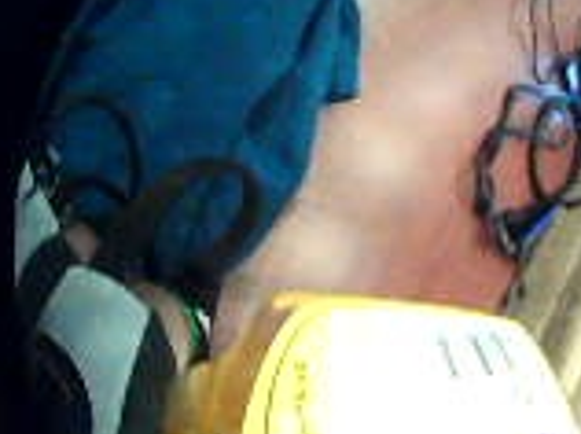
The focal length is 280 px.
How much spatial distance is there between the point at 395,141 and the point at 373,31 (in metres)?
0.079

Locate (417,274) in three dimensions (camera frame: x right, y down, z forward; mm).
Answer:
(110, 52, 234)

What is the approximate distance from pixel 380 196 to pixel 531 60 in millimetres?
232

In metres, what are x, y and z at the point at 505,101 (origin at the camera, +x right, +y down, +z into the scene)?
(0.190, -0.122, 0.203)

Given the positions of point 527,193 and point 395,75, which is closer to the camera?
point 395,75

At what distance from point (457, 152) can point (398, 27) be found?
0.376 feet

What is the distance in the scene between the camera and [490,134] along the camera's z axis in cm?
21.0

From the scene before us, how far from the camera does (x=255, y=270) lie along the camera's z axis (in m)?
0.204

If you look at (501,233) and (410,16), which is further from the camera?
(501,233)

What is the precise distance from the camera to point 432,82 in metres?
0.180

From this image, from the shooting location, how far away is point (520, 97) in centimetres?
20.8

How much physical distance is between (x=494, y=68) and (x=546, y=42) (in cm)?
11.6

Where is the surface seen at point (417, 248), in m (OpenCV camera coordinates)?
(0.106, 0.027, 0.225)

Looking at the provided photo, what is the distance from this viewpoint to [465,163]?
0.690ft

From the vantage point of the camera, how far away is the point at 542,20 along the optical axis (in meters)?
0.183

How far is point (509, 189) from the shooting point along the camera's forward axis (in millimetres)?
243

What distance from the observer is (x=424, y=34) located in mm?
168

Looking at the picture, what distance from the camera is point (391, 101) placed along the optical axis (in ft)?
0.591

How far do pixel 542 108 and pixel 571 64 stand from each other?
107 millimetres

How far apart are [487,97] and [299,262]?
0.214m
